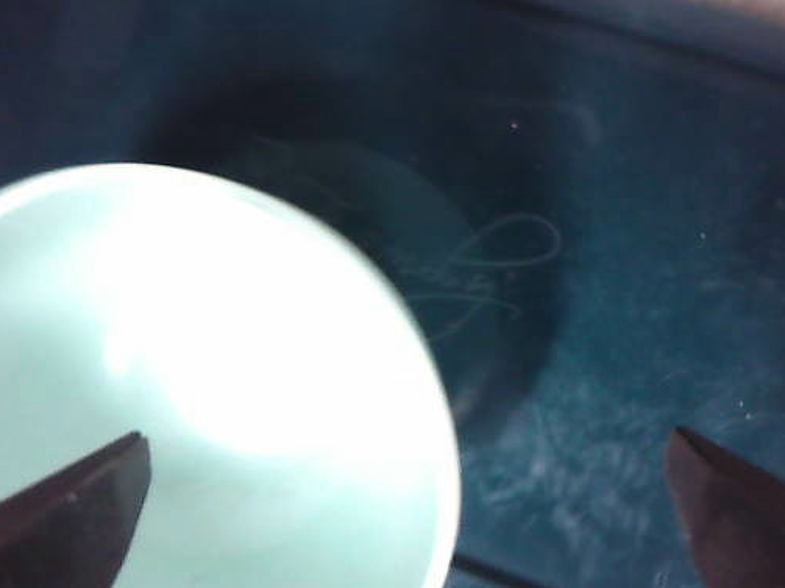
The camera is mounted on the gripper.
**Question:** Suppose a half-photo thumbnail must exclude the part of the mint-green bowl at [163, 428]. Which half, left or right, should it show?
[A] right
[B] left
**Answer:** [A]

**Question:** Suppose the dark flat plate at [645, 303] gets flicked horizontally so it leaves the picture as soon as possible. Does it go right or left?
[A] left
[B] right
**Answer:** [B]

**Question:** Suppose a fan blew on the dark flat plate at [645, 303] from the side that faces the centre of the picture. Which way would it get pushed, left or right?
[A] right
[B] left
**Answer:** [A]

